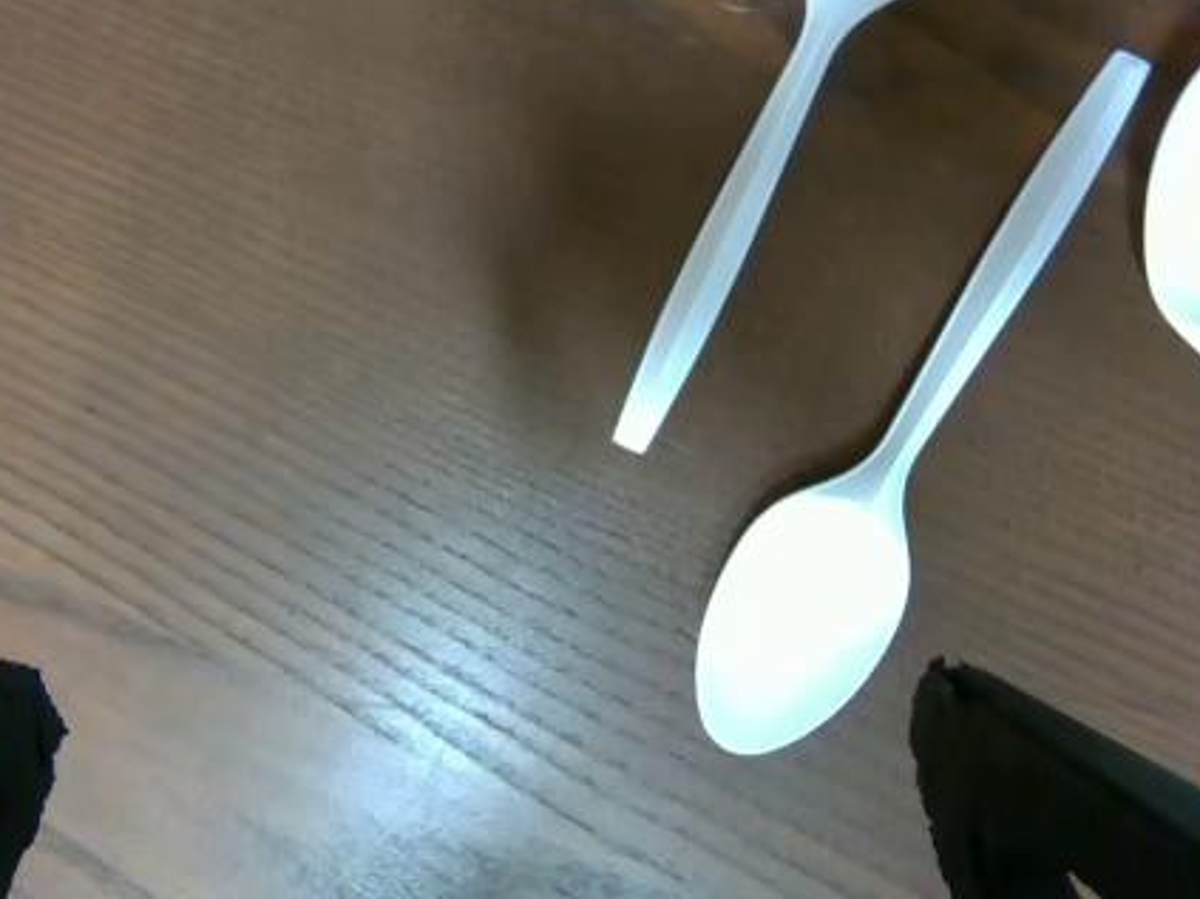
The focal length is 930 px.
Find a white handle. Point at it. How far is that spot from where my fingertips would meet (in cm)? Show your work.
Where the fingertips would meet: pixel (463, 716), depth: about 9.5 cm
White handle: pixel (1068, 171), depth: about 19.3 cm
Ahead = object depth - fingertip depth = 19.3 - 9.5 = 9.8 cm
Right of the fingertips: about 12.7 cm
Down from the fingertips: about -8.0 cm
Straight-line distance = sqrt(ahead^2 + right^2 + down^2) = sqrt(9.8^2 + 12.7^2 + (-8.0)^2) = 17.9 cm
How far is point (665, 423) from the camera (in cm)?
21.0
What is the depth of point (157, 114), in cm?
23.1
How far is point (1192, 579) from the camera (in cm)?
19.1
